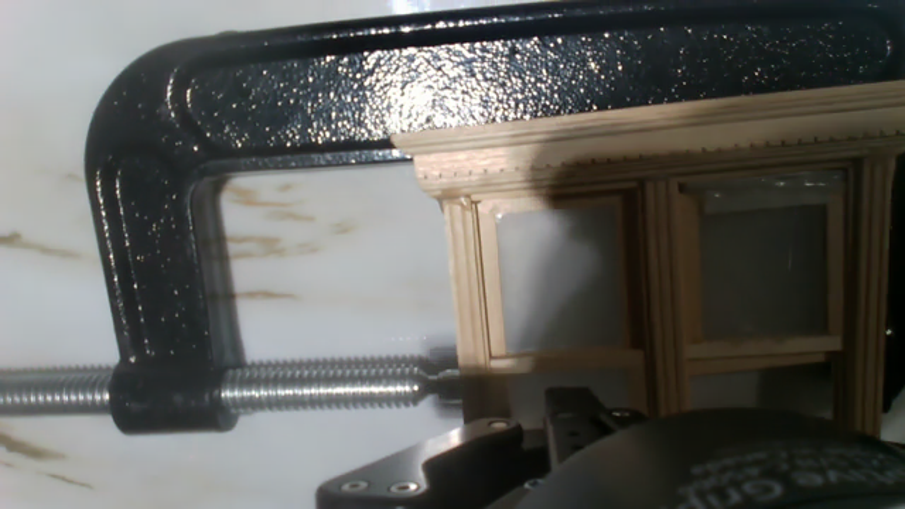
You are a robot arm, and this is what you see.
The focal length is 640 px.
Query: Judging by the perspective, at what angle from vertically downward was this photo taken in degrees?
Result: Around 14 degrees
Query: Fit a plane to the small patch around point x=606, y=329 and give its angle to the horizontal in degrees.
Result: Around 4 degrees
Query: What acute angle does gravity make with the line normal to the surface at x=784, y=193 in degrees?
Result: Around 9 degrees
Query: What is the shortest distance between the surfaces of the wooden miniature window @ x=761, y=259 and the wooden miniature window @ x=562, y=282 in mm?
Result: Around 12 mm
